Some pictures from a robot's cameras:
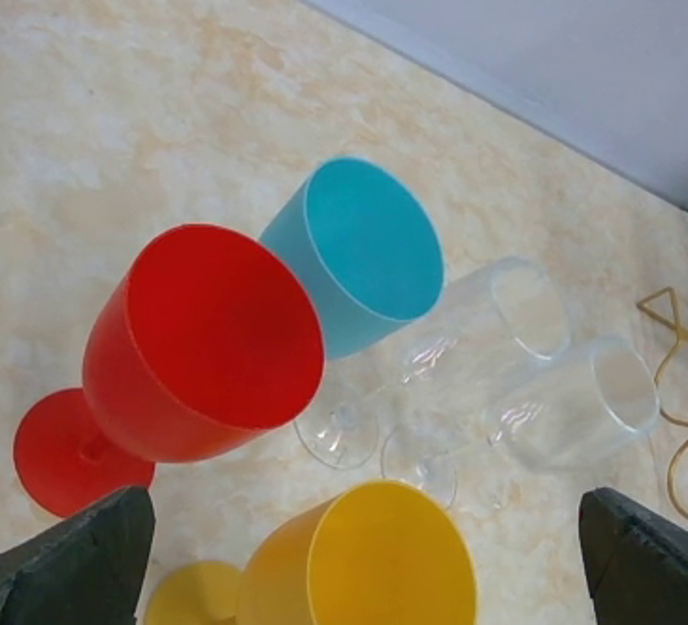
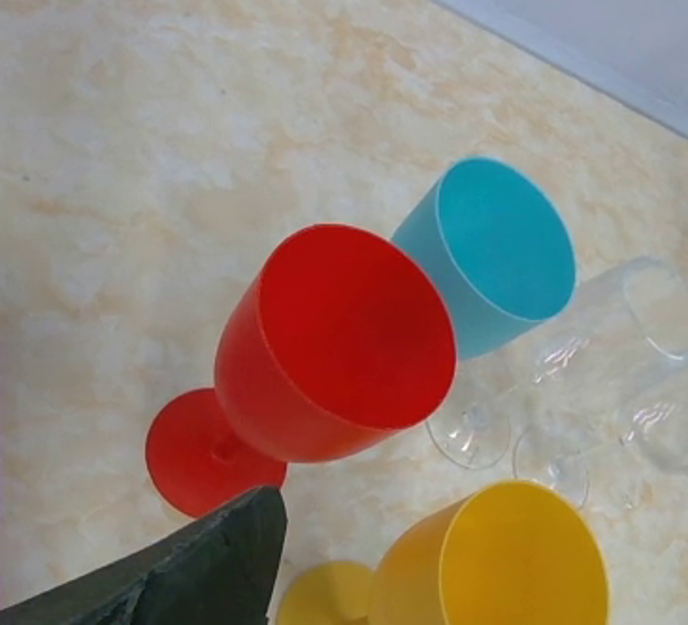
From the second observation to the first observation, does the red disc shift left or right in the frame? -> left
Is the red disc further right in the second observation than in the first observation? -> yes
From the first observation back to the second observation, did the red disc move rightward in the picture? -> yes
